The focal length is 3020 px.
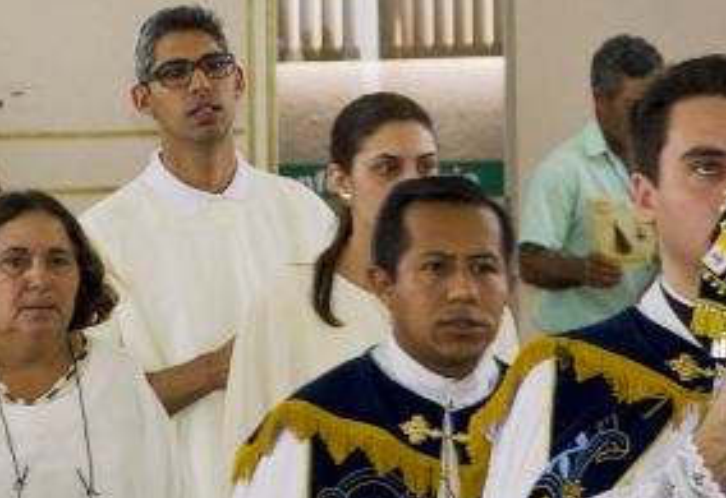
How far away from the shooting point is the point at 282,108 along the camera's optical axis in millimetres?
13717

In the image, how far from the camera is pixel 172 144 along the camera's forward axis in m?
6.97

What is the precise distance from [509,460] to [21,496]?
2.49m

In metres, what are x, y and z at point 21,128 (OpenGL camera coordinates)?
(-1.38, 0.49, -12.22)

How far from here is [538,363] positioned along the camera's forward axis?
3629 mm

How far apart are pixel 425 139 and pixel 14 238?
89 cm

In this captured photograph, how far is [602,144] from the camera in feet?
31.2

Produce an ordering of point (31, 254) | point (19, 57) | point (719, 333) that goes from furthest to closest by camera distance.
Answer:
point (19, 57)
point (31, 254)
point (719, 333)

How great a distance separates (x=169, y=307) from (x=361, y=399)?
187 centimetres

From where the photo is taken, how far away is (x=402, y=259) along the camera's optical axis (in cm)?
511

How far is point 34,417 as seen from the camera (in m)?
6.02

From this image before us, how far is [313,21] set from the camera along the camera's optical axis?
541 inches

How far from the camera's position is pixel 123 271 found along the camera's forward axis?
6931 millimetres

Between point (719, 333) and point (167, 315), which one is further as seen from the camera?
point (167, 315)

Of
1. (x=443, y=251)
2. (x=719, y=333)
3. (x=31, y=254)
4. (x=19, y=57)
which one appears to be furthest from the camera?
(x=19, y=57)

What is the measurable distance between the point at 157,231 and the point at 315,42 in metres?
6.85

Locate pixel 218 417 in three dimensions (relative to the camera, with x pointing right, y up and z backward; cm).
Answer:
(-33, -38, -680)

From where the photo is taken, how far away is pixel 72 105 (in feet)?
40.2

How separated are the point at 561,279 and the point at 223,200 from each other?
8.35ft

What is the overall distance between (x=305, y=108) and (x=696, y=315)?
34.2ft

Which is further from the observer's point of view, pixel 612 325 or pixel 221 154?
pixel 221 154

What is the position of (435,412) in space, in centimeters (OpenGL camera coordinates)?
(12, -28, -512)

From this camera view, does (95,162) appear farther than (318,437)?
Yes
